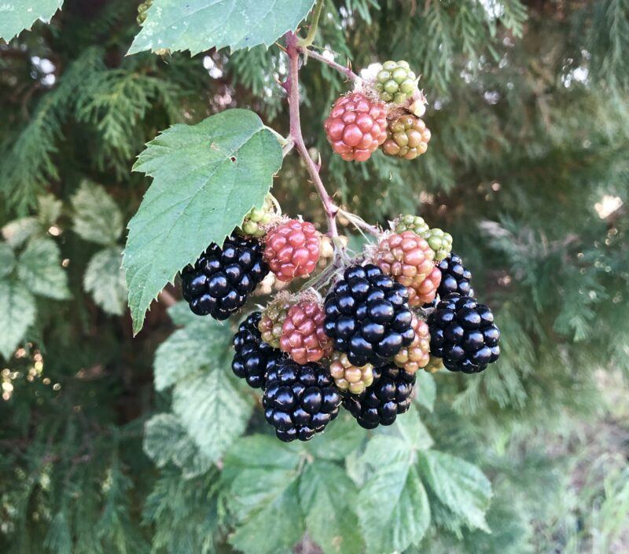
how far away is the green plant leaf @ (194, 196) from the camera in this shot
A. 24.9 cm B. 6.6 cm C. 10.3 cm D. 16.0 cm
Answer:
D
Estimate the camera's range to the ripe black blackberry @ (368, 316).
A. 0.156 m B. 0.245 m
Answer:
A
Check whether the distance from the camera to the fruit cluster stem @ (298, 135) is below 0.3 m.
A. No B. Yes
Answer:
B
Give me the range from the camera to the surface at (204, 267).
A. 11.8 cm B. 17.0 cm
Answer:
B
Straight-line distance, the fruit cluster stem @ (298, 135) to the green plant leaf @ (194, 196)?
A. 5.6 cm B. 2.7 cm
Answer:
B
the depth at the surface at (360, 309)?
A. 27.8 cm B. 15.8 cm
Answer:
B
